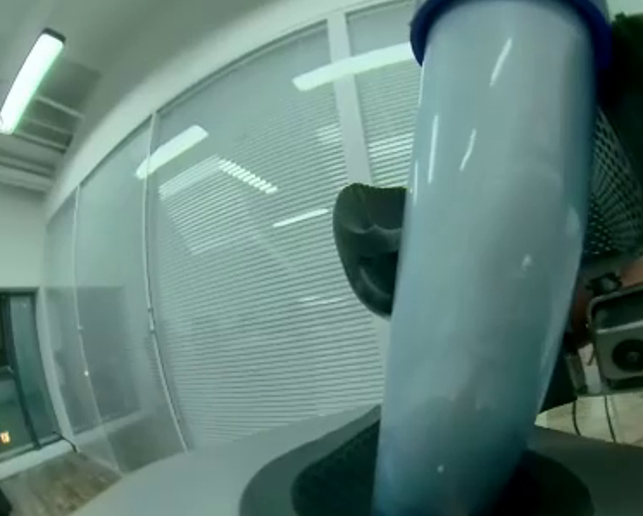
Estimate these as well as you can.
**Compute the depth of pixel (416, 75) in camera coordinates.**
Somewhere near 87.0 centimeters.

**So how far away from us is pixel (197, 297) in this picture?**
123.2 centimeters.

**What depth does the camera see pixel (297, 202) at?**
Depth: 103.1 centimeters.

**Compute the depth of pixel (326, 278) in camera coordinates.**
Maybe 95.1 centimeters.

